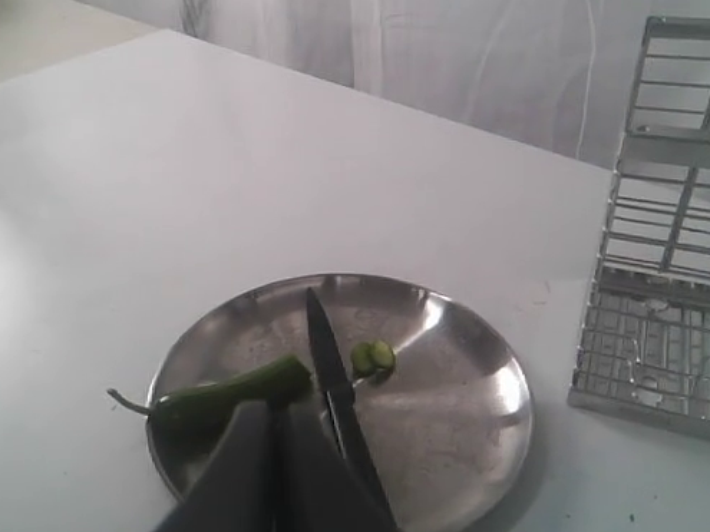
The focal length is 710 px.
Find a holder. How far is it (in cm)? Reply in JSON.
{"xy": [670, 283], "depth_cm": 55.3}
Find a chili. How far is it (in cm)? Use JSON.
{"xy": [228, 392], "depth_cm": 46.9}
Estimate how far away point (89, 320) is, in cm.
60.7
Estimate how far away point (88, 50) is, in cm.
125.2
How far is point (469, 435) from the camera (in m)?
0.45
